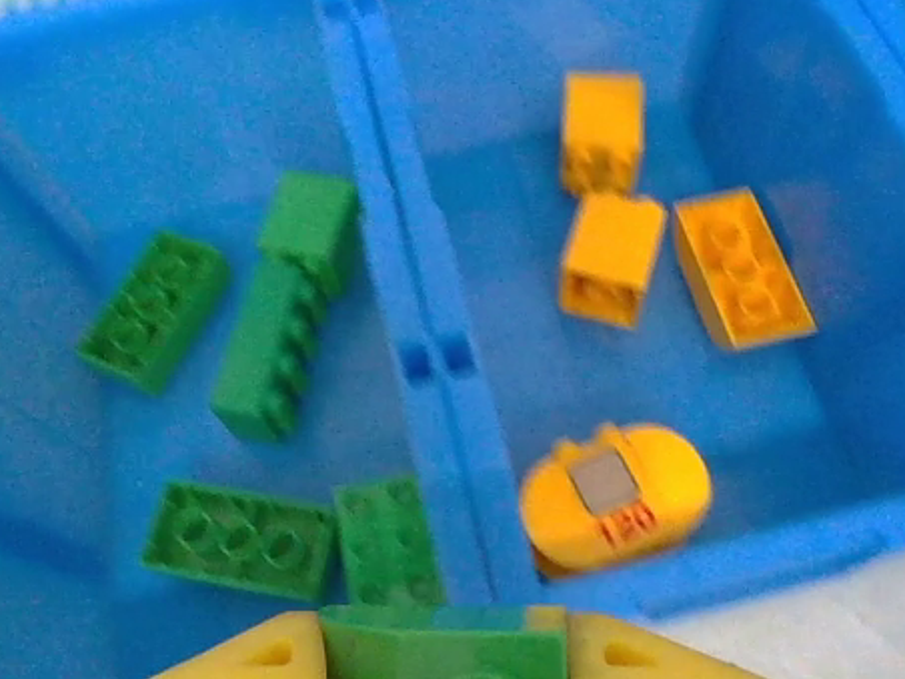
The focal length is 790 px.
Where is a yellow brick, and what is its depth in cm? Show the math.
Location: (741, 281)
Opposite edges: (694, 292), (779, 252)
Apparent size = sqrt((779 - 694)^2 + (292 - 252)^2) = 94 px
Actual size ≈ 3.5 cm
Depth = focal length * actual size / apparent size = 790 * 3.5 / 94 = 29.4 cm
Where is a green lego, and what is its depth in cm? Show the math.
Location: (149, 323)
Opposite edges: (116, 375), (198, 243)
Apparent size = sqrt((198 - 116)^2 + (375 - 243)^2) = 155 px
Actual size ≈ 6.4 cm
Depth = focal length * actual size / apparent size = 790 * 6.4 / 155 = 32.6 cm
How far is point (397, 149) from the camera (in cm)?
22.9
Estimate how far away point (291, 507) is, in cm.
27.8
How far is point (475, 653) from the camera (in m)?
0.072
